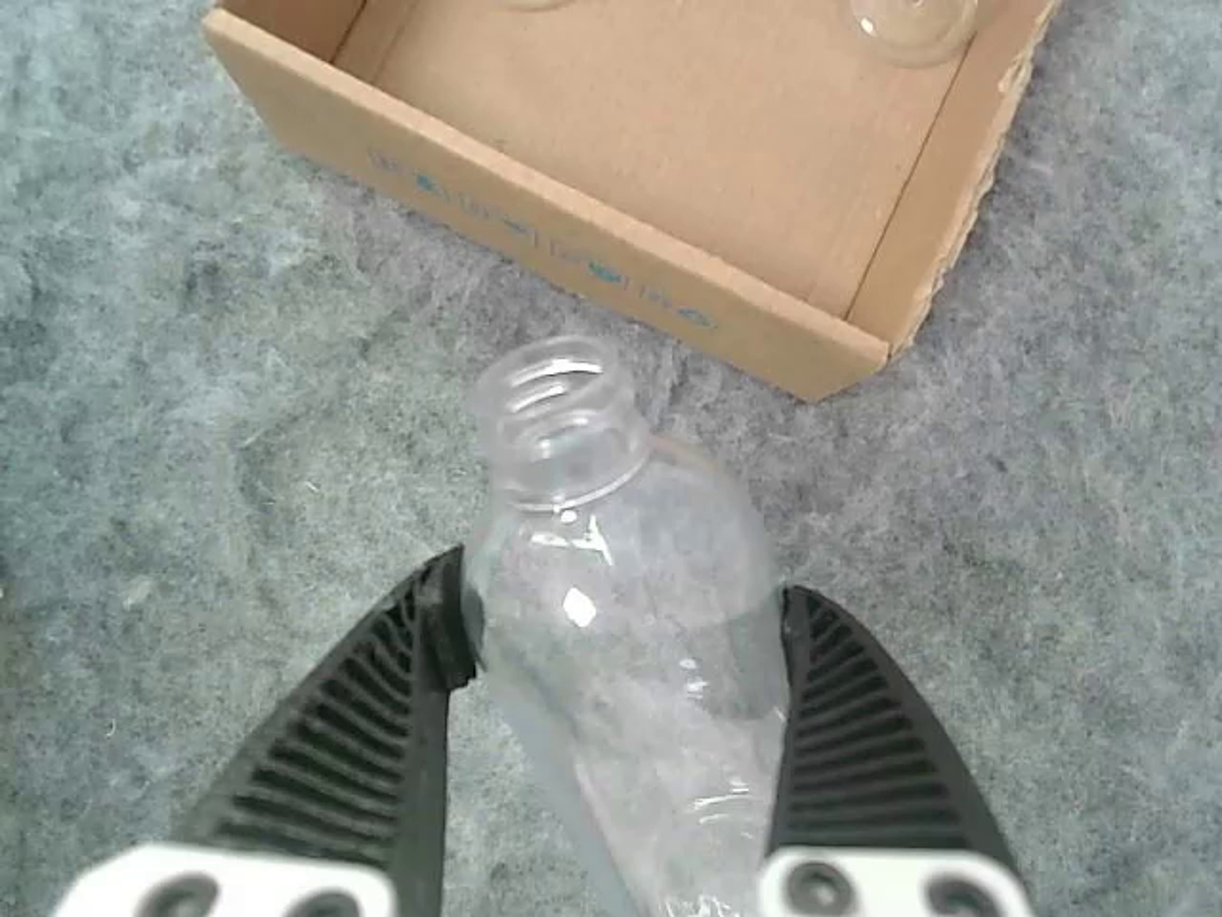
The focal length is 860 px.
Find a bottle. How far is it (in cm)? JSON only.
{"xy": [621, 606], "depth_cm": 12.3}
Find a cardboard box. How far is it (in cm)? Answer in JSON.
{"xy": [711, 167], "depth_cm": 23.8}
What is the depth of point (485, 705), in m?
0.213
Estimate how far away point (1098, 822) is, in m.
0.219
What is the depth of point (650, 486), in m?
0.128
